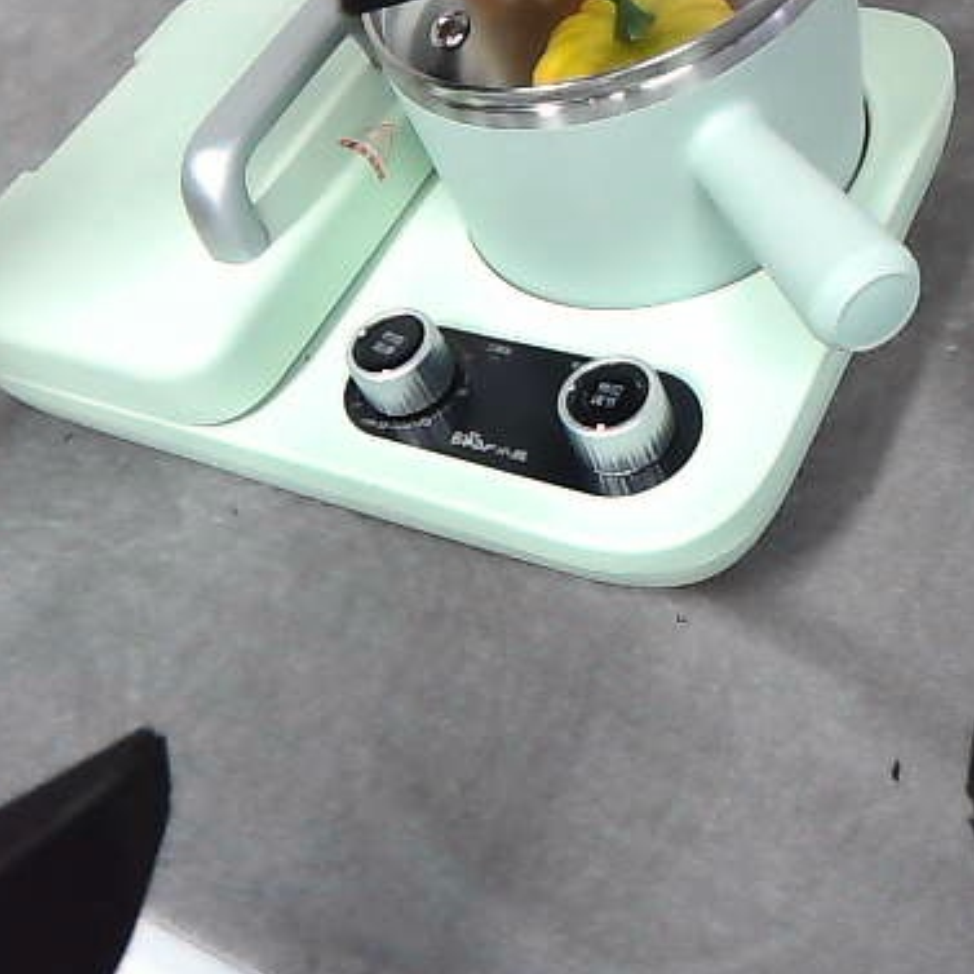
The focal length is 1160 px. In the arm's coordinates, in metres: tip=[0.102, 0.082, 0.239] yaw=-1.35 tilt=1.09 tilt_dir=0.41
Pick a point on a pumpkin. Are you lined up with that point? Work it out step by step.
Pumpkin: at (623, 29)
Going straight down, the gripper lands: below the image
Gap right in the image ≈ -0.015 m
Gap up in the image ≈ 0.305 m
Image right, in the arm's axes = (cos(yaw), sin(yaw)) = (cos(-1.35), sin(-1.35)) = (0.219, -0.976)
Image up, in the arm's axes = (-sin(yaw), cos(yaw)) = (0.976, 0.219)
Move = gap right * image right + gap up * image up = -0.015 * (0.219, -0.976) + 0.305 * (0.976, 0.219) = (0.294, 0.081) m
Goal = tip + move = (0.102, 0.082) + (0.294, 0.081) = (0.396, 0.163) m
Distance to move = sqrt(0.294^2 + 0.081^2) = 0.305 m
Lined up (within 0.02 m)? 0.305 >= 0.02, so no
